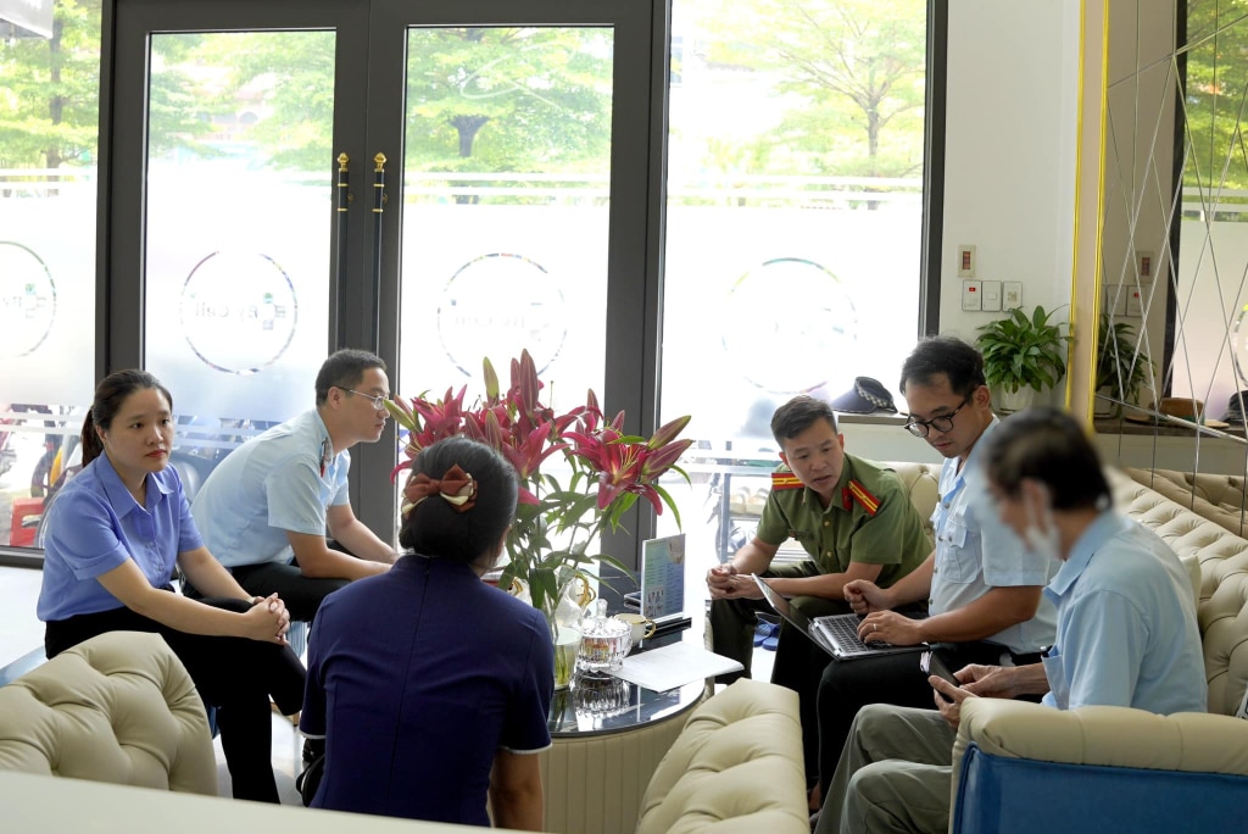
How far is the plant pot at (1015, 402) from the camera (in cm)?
349.6
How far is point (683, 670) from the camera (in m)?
2.059
